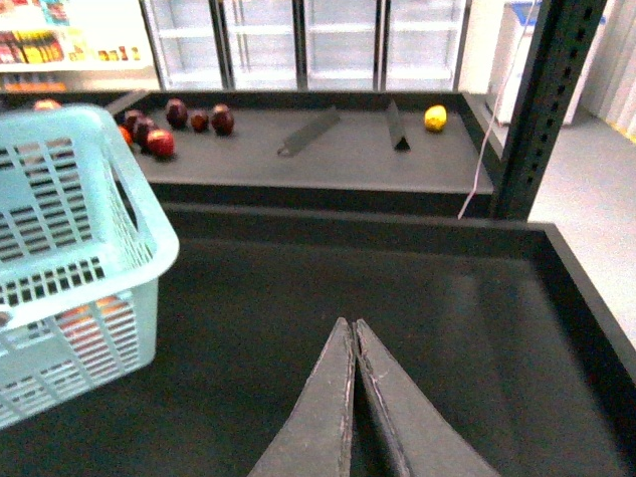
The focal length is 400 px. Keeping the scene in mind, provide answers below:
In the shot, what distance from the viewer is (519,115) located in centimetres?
65.5

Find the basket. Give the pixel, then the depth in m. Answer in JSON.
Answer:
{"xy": [77, 250], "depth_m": 0.529}

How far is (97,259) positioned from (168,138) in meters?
0.706

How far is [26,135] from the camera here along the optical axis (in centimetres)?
43.3

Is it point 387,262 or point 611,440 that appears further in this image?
point 387,262

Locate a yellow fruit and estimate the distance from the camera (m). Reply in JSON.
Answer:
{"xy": [435, 117], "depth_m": 1.241}

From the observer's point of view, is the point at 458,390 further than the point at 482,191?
No

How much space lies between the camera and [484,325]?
2.005 feet

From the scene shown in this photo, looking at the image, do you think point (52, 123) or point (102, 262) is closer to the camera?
point (52, 123)

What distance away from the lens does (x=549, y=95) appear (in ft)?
1.960

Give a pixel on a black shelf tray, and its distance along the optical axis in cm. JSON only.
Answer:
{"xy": [398, 289], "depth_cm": 68.2}

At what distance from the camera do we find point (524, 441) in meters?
0.462

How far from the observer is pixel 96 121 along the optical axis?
44.3 centimetres

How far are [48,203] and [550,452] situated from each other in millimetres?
661

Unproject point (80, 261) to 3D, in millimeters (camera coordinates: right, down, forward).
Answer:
(-314, 31, 526)

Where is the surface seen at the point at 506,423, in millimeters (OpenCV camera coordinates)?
(230, 226, 481)

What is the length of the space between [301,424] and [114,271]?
0.516 metres

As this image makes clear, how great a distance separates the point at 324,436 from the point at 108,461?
0.506 meters

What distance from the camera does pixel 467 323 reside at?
0.616m

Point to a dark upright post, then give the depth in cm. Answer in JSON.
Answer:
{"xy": [544, 109], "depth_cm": 60.9}

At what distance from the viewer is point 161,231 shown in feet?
1.085
